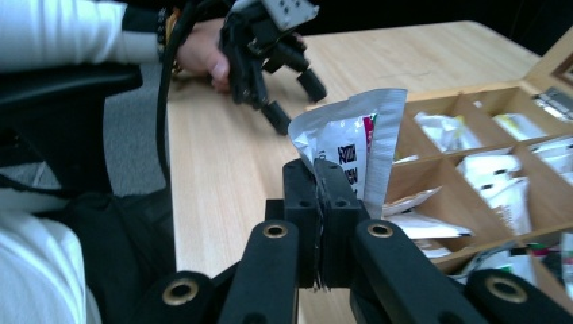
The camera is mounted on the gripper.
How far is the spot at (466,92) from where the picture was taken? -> approx. 27.5 cm
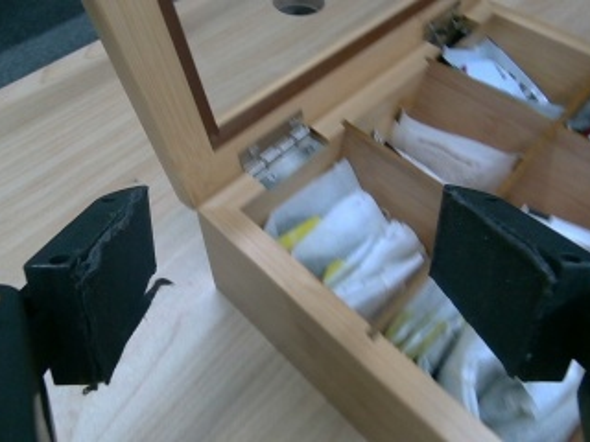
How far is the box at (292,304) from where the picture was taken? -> approx. 14.4 cm
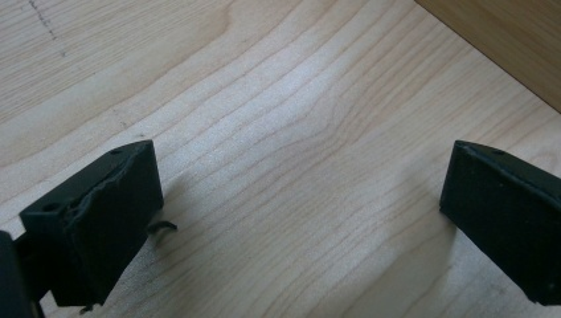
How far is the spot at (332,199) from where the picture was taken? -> approx. 9.5 cm
